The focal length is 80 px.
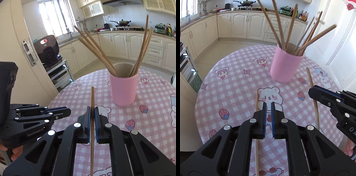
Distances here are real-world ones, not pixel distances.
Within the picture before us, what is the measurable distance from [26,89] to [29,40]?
23.1 cm

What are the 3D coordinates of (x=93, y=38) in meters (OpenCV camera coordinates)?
(0.134, -1.244, 1.817)

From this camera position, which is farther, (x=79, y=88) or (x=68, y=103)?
(x=79, y=88)

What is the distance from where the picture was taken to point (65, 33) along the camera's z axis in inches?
74.45

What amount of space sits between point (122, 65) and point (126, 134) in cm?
20.1

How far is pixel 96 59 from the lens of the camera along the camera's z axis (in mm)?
2131

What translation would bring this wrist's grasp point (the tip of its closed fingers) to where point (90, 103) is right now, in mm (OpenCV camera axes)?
(0, 18, 155)

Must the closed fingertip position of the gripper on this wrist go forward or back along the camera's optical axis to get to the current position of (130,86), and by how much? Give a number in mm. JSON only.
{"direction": "forward", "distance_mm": 55}

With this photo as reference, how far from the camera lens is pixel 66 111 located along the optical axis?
16.0cm

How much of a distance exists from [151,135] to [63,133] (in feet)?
0.691

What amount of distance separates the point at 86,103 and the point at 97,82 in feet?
0.370

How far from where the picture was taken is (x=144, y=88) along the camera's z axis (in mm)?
259

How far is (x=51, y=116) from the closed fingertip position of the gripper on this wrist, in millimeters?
67

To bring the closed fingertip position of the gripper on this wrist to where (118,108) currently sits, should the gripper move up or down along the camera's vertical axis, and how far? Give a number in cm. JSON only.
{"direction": "down", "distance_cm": 2.5}

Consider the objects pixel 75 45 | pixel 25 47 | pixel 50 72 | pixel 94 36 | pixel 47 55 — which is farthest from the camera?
pixel 94 36

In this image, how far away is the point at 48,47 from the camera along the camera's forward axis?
2.289ft

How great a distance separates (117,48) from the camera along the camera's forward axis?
1.767m

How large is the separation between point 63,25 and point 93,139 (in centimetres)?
251.7

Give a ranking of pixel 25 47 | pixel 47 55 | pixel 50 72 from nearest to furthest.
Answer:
pixel 25 47 → pixel 47 55 → pixel 50 72

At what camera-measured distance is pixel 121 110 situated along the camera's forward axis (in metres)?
0.230

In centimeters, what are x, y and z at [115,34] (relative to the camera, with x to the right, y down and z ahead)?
(61.0, -120.6, 151.1)

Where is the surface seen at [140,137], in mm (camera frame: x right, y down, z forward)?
(46, 45, 54)

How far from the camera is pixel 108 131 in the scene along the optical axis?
2.82 inches

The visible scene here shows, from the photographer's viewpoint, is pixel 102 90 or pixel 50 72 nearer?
pixel 102 90

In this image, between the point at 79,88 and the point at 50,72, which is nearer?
the point at 79,88

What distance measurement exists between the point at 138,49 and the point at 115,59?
712 mm

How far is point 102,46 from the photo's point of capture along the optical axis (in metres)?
2.029
